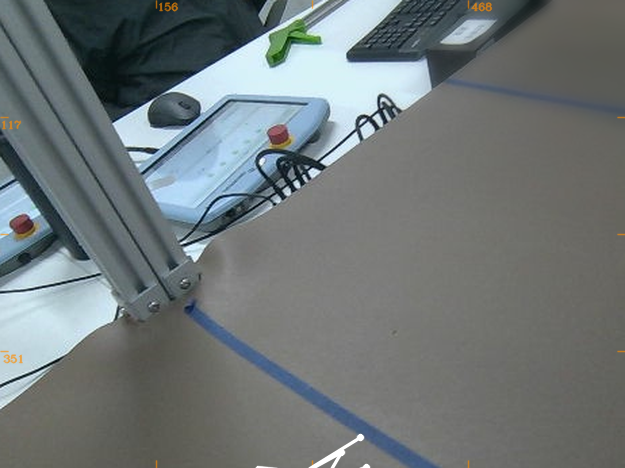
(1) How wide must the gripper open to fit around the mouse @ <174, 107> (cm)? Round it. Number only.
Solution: 9
